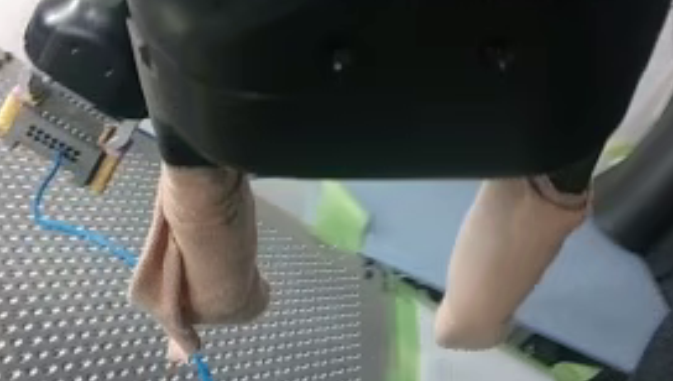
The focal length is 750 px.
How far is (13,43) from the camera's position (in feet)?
2.99

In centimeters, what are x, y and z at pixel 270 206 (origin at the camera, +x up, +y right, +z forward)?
(-2.0, -8.3, 95.4)

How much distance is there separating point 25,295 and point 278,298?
0.28m

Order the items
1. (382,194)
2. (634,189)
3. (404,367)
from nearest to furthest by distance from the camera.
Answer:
(404,367), (382,194), (634,189)

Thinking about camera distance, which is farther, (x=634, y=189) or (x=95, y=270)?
(x=634, y=189)

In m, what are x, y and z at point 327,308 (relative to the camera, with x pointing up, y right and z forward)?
(-0.131, -0.010, 0.831)

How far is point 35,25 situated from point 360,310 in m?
0.58

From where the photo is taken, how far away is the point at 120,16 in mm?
344

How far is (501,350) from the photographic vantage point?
1000mm

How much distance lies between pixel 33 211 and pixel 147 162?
8.09 inches

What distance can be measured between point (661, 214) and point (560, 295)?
0.40m

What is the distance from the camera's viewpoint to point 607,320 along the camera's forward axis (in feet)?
3.69

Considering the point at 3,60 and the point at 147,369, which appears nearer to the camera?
the point at 147,369

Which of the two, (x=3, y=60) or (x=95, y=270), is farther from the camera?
(x=3, y=60)

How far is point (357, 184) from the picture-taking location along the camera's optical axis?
3.655ft

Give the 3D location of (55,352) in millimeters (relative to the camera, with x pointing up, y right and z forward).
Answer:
(-123, -213, 558)

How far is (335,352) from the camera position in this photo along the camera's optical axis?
30.19 inches

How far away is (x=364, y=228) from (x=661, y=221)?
0.66 meters

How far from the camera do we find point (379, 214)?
1.08 metres

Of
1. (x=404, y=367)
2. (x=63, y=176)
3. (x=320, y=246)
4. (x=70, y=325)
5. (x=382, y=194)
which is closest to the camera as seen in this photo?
(x=70, y=325)

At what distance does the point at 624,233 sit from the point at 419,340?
688 millimetres

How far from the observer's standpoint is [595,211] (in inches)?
57.47

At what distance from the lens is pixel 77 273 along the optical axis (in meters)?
0.64
